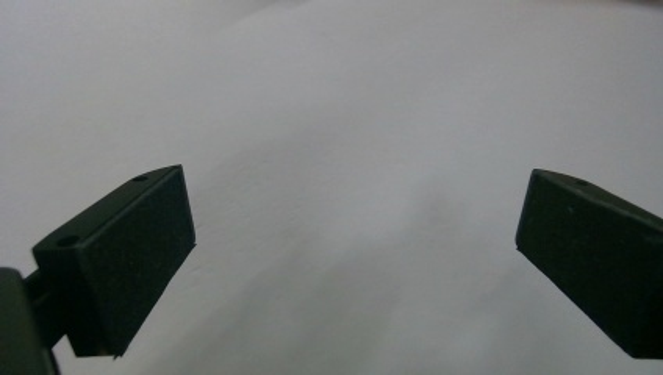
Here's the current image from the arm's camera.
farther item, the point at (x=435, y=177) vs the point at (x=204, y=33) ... The point at (x=204, y=33).
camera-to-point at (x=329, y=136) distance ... 164 mm.
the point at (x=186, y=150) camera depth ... 161 mm.
